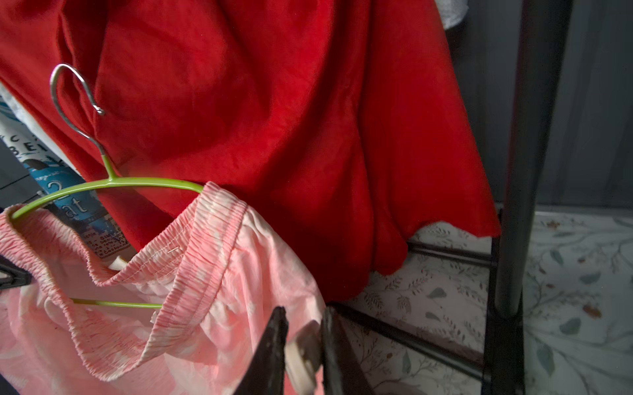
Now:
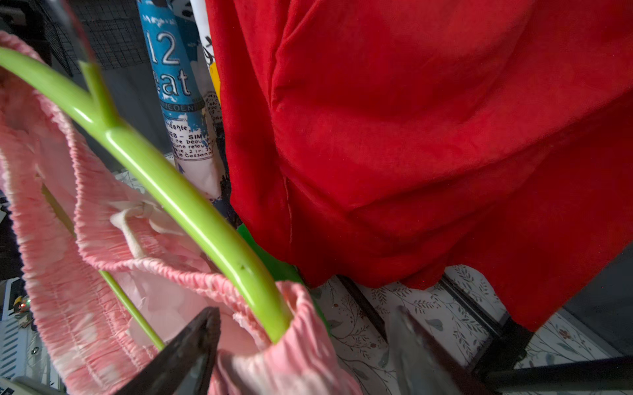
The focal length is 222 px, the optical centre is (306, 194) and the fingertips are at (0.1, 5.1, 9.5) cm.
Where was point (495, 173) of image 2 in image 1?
[325, 134]
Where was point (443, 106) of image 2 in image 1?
[240, 117]
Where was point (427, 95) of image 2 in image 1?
[218, 117]
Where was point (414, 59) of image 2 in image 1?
[184, 104]
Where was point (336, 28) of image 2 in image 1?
[119, 114]
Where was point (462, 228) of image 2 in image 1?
[359, 187]
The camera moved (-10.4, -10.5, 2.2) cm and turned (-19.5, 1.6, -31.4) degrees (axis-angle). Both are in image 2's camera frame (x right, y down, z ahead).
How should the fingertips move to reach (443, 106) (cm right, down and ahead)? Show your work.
In image 1: (240, 117)
Lens distortion: small
With the camera's turn undone = (240, 117) rotated by (19.5, -1.6, 31.4) degrees = (303, -14)
Disparity in x = 303 − 443 = -140 px
Pixels from centre = 303 − 306 = -3 px
Depth = (focal length × move right − pixels from centre × move ahead) / disparity = (222 × (-10.4) − (-3) × 2.2) / (-140) = (-2308.8 − (-6.6)) / (-140) = -2302.2 / (-140) = 16.4 cm
Right of the camera ≈ 10.1 cm
Down from the camera ≈ -6.1 cm
From the fingertips = (right, down, depth) − fingertips = (10.1, -6.1, 16.4) − (0.1, 5.1, 9.5) = (10.0, -11.2, 6.9) cm
Would the fingertips close on that exact spot? no
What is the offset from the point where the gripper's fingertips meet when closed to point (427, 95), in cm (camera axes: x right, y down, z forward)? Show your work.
In image 1: (218, 117)
Lens distortion: small
With the camera's turn undone = (218, 117) rotated by (19.5, -1.6, 31.4) degrees = (279, -31)
Disparity in x = 279 − 427 = -148 px
Pixels from centre = 279 − 306 = -27 px
Depth = (focal length × move right − pixels from centre × move ahead) / disparity = (222 × (-10.4) − (-27) × 2.2) / (-148) = (-2308.8 − (-59.4)) / (-148) = -2249.4 / (-148) = 15.2 cm
Right of the camera ≈ 8.3 cm
Down from the camera ≈ -6.3 cm
From the fingertips = (right, down, depth) − fingertips = (8.3, -6.3, 15.2) − (0.1, 5.1, 9.5) = (8.2, -11.4, 5.7) cm
Would the fingertips close on that exact spot? no
